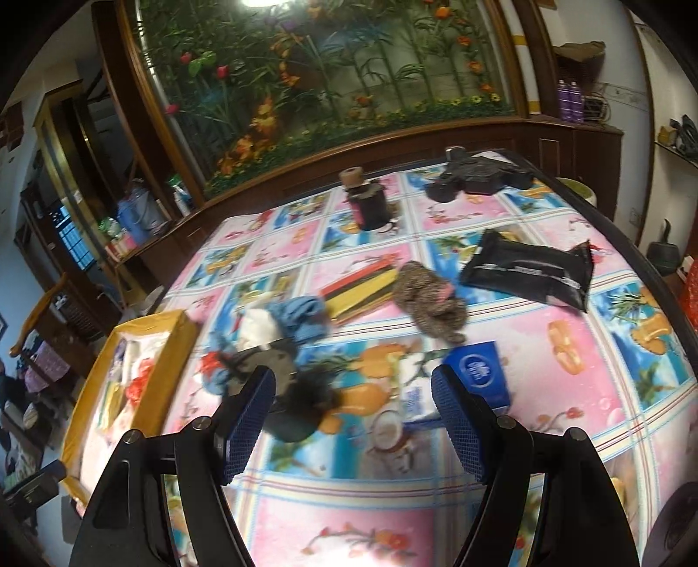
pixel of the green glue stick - green glue stick not found
